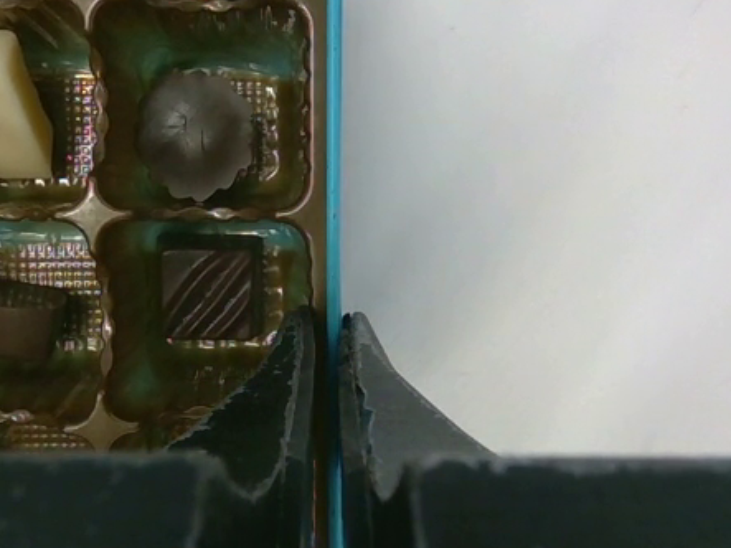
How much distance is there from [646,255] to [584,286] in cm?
3.1

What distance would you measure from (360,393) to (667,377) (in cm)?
23.4

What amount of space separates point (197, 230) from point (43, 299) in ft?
0.137

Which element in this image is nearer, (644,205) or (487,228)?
(487,228)

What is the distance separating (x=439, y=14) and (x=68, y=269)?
14.9 centimetres

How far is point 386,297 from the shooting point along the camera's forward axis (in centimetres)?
24.7

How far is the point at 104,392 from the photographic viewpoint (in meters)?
0.166

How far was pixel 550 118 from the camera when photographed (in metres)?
0.263

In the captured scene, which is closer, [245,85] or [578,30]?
[245,85]

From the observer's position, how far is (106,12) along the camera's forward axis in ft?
0.502

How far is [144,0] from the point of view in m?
0.154

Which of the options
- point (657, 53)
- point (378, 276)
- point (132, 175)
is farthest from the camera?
point (657, 53)

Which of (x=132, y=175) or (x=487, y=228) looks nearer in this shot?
(x=132, y=175)

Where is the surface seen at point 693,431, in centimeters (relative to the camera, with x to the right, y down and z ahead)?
(13.6, 6.5, 30.4)

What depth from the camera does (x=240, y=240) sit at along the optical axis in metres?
0.176

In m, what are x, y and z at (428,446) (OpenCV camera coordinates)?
(0.007, 0.019, 0.081)

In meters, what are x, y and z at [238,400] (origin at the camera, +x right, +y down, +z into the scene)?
(-0.017, 0.017, 0.096)

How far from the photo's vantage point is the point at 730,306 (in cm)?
30.4

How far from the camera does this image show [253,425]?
3.40 inches

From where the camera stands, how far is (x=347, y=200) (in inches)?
9.35

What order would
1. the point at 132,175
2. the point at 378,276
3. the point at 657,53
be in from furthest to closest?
the point at 657,53
the point at 378,276
the point at 132,175

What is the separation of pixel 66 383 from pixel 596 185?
199mm
